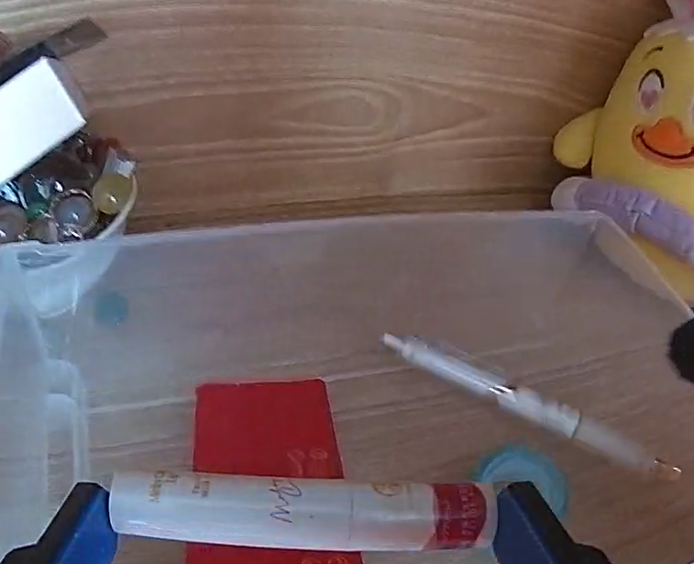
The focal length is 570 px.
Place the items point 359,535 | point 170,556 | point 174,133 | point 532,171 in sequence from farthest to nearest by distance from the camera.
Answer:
point 532,171
point 174,133
point 170,556
point 359,535

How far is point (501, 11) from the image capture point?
30.8cm

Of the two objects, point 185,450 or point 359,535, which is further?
point 185,450

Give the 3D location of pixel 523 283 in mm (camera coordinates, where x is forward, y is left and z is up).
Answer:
(266, -86, 0)

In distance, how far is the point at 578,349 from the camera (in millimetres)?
276

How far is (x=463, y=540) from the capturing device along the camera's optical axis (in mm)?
106

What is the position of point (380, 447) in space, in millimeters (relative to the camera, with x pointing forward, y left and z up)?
(220, -14, -66)

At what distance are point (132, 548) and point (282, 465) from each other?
63 mm

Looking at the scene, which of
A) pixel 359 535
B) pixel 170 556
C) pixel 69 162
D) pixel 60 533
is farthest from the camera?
pixel 69 162

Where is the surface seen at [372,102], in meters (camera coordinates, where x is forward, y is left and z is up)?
(0.324, -0.016, 0.107)

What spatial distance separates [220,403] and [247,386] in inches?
0.61

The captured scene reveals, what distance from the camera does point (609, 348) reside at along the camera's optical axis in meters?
0.26

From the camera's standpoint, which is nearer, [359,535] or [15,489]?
[359,535]

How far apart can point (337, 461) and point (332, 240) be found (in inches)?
3.21

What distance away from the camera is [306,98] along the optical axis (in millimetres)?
309

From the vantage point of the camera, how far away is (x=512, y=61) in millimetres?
335

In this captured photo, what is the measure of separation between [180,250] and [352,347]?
9.7 centimetres

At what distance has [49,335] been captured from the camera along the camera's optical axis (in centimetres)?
19.6

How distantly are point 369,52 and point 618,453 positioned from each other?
0.25 meters

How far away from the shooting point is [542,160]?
15.59 inches

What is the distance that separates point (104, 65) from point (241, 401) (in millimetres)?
183

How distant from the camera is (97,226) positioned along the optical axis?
0.737 feet
